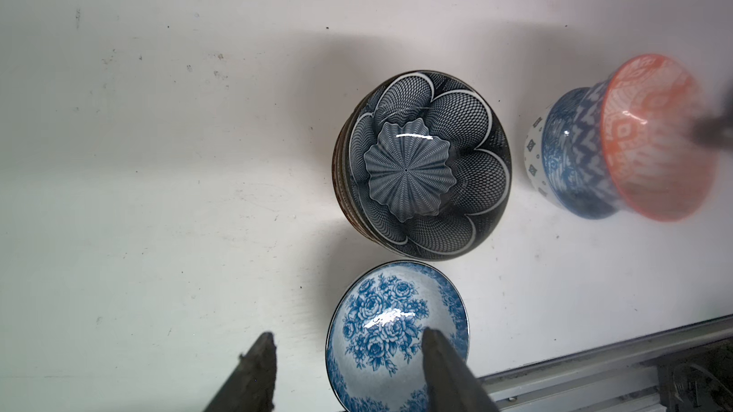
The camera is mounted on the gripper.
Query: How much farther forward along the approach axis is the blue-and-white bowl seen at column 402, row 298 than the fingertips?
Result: 140 mm
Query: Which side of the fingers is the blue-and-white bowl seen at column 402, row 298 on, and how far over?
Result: 45 mm to the right
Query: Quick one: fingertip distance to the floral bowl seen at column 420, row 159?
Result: 164 mm
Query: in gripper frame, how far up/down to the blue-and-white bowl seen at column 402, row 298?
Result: 136 mm down
